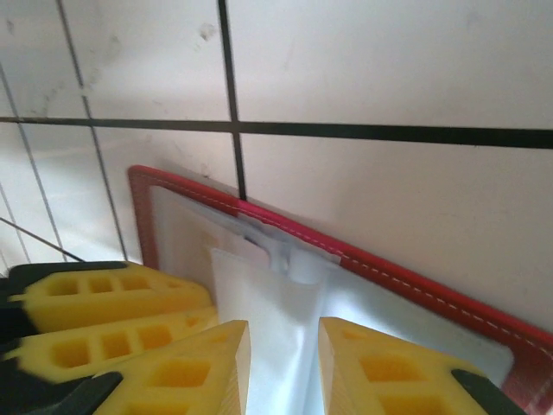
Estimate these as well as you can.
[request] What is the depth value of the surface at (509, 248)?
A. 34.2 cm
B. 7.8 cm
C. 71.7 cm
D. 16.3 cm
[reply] B
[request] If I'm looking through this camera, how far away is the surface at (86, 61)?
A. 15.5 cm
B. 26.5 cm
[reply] A
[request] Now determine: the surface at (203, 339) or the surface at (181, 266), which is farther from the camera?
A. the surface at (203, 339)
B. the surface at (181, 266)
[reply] B
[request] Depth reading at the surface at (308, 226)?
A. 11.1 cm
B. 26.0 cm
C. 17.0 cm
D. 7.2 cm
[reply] A
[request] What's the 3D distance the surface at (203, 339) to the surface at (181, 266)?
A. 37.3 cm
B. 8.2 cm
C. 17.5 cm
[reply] B
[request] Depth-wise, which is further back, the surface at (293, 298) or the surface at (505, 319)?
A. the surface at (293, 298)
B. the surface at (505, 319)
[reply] A
